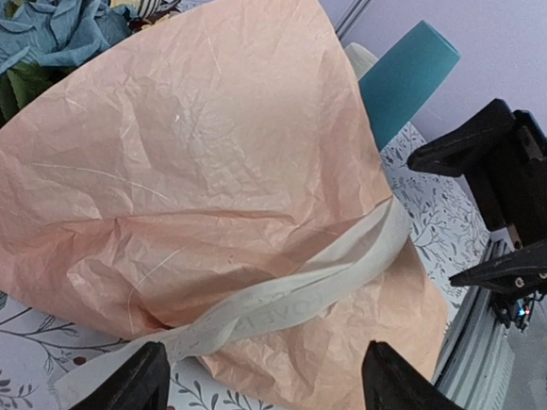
* **the surface at <358, 288> depth from viewpoint:** 17.3 centimetres
* **est. distance the surface at <112, 268> to the surface at <136, 382>:** 9.8 centimetres
* **the surface at <124, 306> depth (from camera):** 15.7 centimetres
* **measured depth of the surface at <188, 19>:** 13.9 centimetres
* **the surface at <346, 219> camera distance:** 18.6 centimetres
* **the surface at <259, 314> → the surface at <124, 306> length:** 7.5 centimetres
* **true distance the surface at <188, 19> to the surface at <346, 219>:** 14.1 centimetres
* **the surface at <112, 268> depth value:** 15.2 centimetres
